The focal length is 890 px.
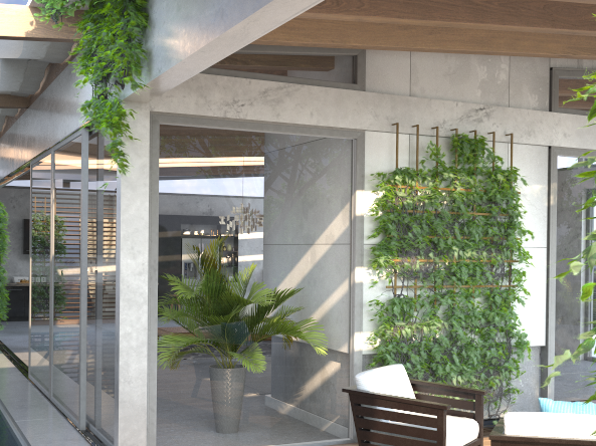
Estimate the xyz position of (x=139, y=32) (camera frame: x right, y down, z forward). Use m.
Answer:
(-1.07, -1.30, 6.27)

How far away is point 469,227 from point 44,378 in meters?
5.31

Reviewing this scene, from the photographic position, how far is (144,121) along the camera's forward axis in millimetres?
6826

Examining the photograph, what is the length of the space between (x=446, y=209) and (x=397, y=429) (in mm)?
2496

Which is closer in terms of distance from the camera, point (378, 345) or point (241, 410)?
point (241, 410)

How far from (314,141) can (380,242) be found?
1.01 m

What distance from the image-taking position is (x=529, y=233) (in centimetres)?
808

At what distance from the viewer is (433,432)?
19.4 feet

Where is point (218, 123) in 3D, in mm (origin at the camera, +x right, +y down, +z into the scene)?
(-611, -775, 7068)

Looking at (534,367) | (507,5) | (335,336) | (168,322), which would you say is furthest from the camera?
(534,367)

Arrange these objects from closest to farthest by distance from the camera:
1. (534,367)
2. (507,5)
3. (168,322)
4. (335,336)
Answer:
(507,5), (168,322), (335,336), (534,367)

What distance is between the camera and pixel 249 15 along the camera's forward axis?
13.9 ft

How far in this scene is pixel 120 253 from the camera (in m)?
6.74

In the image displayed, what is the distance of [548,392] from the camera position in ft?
27.2

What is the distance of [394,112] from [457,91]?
709 millimetres

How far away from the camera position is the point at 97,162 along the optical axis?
8.07 meters

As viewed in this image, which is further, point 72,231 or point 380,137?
point 72,231

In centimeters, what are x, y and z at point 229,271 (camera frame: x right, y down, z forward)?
(-54, 39, 711)

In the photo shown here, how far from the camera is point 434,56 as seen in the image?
7882mm

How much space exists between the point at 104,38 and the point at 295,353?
285 cm

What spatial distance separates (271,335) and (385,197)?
1490 mm

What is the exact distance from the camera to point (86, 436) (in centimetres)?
788

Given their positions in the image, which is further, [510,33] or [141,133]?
[510,33]
